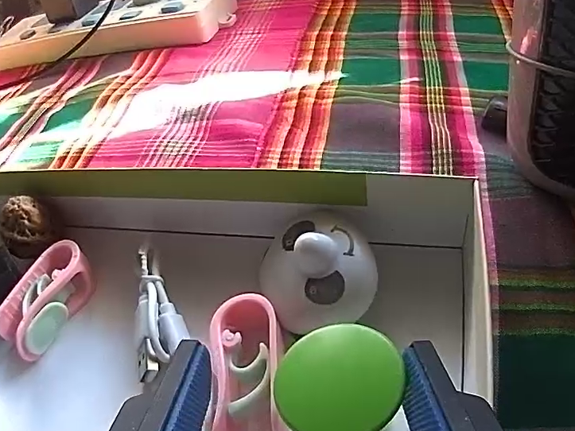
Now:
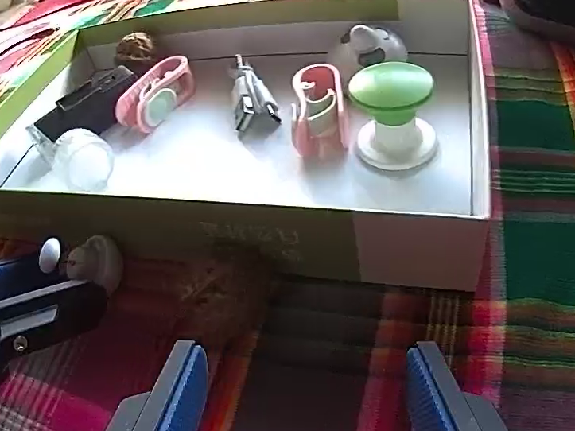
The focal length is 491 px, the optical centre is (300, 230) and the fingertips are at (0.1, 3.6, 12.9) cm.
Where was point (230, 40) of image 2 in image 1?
[138, 213]
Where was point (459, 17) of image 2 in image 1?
[454, 205]
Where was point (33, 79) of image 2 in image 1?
out of view
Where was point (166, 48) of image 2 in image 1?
[60, 219]
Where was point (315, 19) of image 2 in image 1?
[249, 197]
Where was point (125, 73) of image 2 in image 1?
[8, 263]
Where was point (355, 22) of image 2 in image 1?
[303, 216]
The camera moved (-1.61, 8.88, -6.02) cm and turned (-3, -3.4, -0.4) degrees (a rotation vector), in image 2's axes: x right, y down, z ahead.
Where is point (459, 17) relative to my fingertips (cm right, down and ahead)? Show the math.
In image 1: (454, 205)
Lens distortion: too large to triangulate
Depth: about 21.8 cm
Right of the camera: about 7.9 cm
Down from the camera: about -10.6 cm
From the fingertips = (right, down, depth) - fingertips = (7.9, -10.6, 21.8) - (0.1, 3.6, 12.9) = (7.8, -14.2, 8.9) cm
Between the fingers? no
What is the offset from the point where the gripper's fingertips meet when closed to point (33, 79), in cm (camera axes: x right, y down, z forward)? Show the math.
In image 1: out of view, so can't triangulate
Depth: about 24.6 cm
Right of the camera: about -15.6 cm
Down from the camera: about -8.8 cm
From the fingertips = (right, down, depth) - fingertips = (-15.6, -8.8, 24.6) - (0.1, 3.6, 12.9) = (-15.7, -12.4, 11.7) cm
Between the fingers? no
